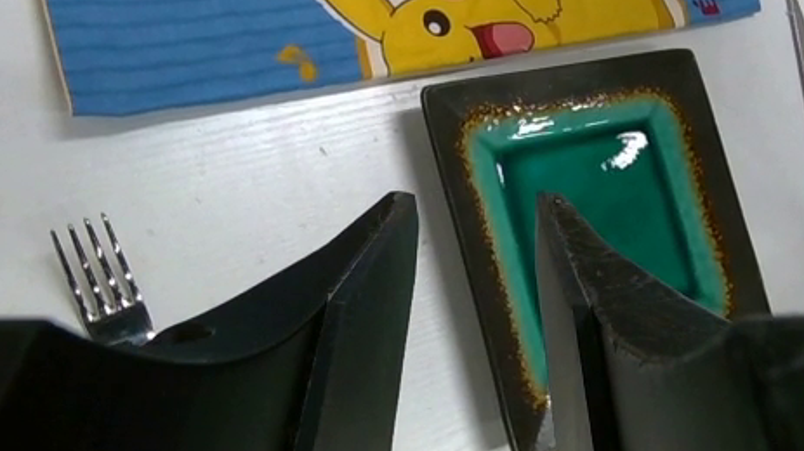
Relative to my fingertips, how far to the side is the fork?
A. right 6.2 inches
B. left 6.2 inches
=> B. left 6.2 inches
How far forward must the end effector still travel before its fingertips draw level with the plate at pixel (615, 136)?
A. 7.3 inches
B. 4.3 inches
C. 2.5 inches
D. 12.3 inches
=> A. 7.3 inches
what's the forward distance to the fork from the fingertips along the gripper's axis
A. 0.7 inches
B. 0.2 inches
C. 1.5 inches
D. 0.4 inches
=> C. 1.5 inches
